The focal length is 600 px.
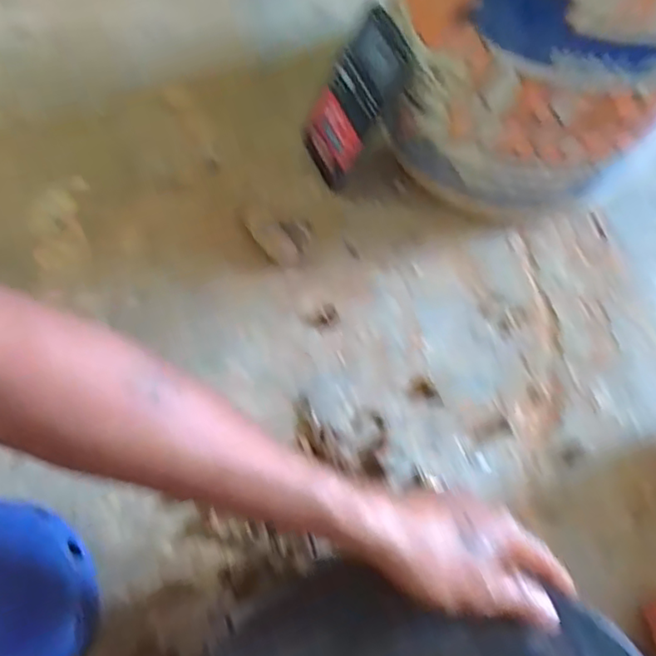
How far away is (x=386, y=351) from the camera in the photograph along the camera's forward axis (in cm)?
54.0

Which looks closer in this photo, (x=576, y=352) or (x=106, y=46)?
(x=576, y=352)

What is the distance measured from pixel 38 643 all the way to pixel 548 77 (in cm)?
51.5

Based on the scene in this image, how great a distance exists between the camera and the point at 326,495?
0.333m

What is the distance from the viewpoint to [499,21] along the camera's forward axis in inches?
14.48

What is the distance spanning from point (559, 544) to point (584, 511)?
0.113 feet

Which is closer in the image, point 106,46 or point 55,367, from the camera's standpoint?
point 55,367

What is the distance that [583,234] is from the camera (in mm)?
585

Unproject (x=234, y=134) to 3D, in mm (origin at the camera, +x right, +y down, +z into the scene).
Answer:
(-94, -194, 590)

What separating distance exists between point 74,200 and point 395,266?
316 millimetres

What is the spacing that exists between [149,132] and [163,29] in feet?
0.459

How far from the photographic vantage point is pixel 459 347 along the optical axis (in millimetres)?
541

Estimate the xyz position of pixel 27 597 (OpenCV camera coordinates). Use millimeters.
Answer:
(-213, 190, 426)

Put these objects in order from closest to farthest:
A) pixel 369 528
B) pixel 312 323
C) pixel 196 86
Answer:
pixel 369 528
pixel 312 323
pixel 196 86

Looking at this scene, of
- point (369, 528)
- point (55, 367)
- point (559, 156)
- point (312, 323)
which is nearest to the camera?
point (55, 367)

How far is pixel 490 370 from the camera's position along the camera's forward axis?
0.537m

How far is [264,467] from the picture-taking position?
0.323 m

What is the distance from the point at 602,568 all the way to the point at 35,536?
0.442m

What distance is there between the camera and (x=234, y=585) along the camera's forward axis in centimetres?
47.7

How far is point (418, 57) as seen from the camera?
455 mm

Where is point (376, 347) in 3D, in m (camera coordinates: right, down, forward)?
(0.043, 0.017, 0.542)

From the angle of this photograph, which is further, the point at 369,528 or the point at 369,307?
the point at 369,307

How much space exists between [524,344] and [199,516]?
0.319 meters
